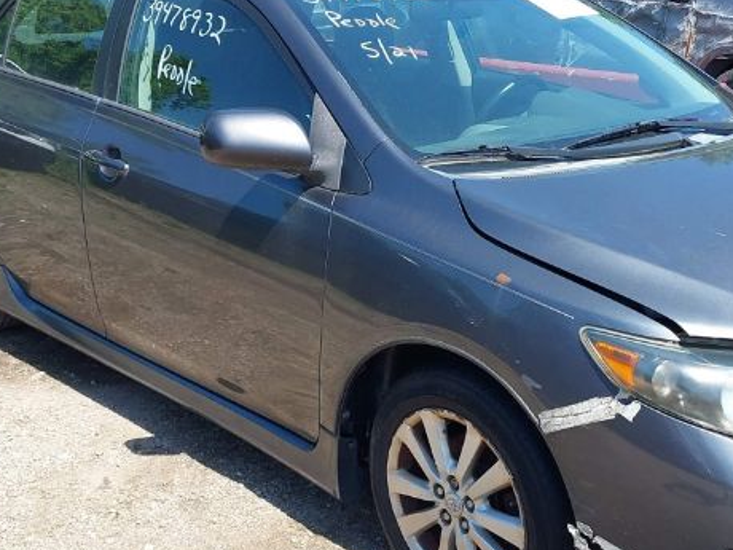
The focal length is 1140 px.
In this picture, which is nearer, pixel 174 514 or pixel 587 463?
pixel 587 463

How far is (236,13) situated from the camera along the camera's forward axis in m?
3.81

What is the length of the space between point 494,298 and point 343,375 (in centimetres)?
65

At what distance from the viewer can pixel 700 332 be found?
101 inches

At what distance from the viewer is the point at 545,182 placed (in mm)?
3149

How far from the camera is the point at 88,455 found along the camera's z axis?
431cm

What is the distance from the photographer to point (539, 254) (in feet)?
9.34

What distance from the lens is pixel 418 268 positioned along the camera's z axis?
3.05 meters

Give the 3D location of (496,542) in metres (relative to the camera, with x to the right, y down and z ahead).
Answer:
(0.35, 0.72, 3.01)

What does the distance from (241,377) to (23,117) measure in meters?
1.60

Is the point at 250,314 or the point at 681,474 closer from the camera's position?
the point at 681,474

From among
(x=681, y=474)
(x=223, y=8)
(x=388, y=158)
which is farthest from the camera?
(x=223, y=8)

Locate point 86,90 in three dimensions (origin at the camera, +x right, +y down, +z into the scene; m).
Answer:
(-1.03, -0.68, 4.35)

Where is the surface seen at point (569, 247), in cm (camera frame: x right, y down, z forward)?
(51, -7, 283)

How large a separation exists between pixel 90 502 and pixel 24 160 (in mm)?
1405

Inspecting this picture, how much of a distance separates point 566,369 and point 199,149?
1.54m

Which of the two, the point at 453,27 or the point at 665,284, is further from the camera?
the point at 453,27

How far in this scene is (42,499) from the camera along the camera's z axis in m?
4.01

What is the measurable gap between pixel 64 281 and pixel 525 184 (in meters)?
2.13

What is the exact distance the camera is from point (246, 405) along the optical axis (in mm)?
3765

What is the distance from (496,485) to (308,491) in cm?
119

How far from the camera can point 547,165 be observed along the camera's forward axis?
328cm

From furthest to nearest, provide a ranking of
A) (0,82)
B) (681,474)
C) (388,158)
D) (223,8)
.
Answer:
(0,82) > (223,8) > (388,158) > (681,474)
